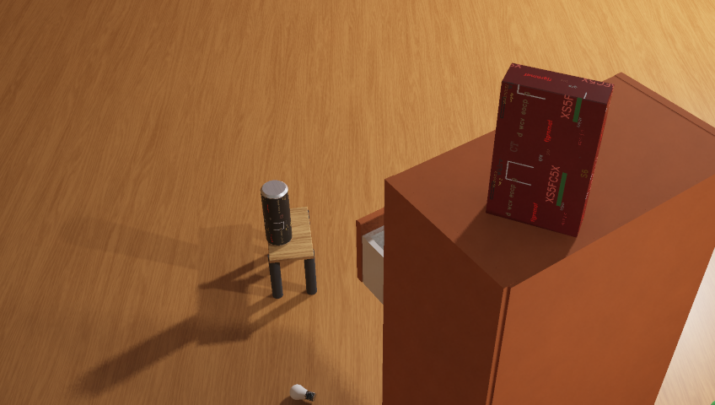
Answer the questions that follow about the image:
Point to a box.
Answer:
(546,147)

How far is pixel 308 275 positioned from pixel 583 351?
2.468 ft

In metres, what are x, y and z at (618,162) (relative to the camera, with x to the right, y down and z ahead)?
(0.307, -0.047, 0.978)

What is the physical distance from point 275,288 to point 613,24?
144.5 cm

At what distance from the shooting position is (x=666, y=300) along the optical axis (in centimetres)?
110.0

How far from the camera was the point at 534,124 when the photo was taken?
0.815 m

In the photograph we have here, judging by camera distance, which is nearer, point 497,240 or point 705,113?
point 497,240

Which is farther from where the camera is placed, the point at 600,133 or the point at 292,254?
the point at 292,254

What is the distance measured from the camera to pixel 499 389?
3.131 feet

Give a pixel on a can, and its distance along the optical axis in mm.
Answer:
[276, 213], 1598 mm

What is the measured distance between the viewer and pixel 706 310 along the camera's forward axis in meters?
1.676

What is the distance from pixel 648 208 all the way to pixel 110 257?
4.082 feet

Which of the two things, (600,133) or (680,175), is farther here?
(680,175)

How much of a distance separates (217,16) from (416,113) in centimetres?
78.9

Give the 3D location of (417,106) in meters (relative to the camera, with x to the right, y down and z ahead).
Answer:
(0.161, -0.255, 2.213)

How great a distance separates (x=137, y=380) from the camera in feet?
5.140

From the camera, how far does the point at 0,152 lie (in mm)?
2091

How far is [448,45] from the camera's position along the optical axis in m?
2.442

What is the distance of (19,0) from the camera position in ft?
8.796
